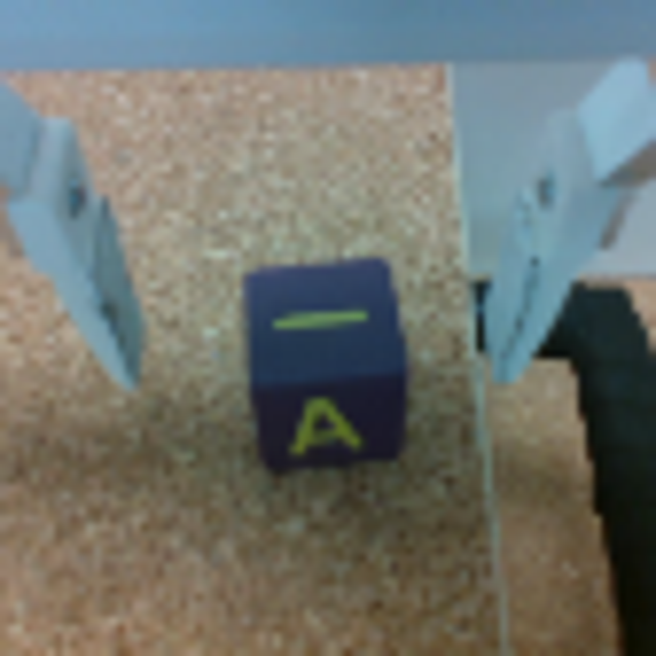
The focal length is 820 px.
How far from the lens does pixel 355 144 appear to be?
281mm

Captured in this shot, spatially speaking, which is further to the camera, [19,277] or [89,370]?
[19,277]

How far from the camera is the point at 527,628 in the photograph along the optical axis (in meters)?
0.390

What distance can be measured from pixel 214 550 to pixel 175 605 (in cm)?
1.4

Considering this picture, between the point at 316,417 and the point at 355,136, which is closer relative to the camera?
the point at 316,417

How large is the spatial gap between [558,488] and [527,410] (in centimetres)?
5.1

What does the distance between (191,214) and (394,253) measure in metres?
0.066

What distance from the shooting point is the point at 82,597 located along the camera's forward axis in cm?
18.1

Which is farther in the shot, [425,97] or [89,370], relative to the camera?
[425,97]

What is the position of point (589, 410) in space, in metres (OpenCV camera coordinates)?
(0.091, 0.029, 0.296)

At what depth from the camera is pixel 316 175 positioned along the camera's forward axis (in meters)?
0.271

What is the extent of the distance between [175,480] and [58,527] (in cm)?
2.8

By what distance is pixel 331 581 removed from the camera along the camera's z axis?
0.182 m

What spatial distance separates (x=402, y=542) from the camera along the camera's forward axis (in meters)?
0.188

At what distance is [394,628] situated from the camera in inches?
6.90

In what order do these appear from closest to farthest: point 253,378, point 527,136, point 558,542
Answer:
point 253,378
point 558,542
point 527,136

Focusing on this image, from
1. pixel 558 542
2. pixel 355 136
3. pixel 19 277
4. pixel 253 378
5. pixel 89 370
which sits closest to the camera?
pixel 253 378

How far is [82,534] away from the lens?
0.625 ft

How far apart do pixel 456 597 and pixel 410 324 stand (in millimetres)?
78

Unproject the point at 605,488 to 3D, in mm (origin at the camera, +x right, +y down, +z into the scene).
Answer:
(88, 52, 271)

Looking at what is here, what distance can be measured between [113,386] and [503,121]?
34.6 cm

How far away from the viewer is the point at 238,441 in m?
0.206

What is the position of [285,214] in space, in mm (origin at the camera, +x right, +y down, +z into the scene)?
(-16, -36, 260)
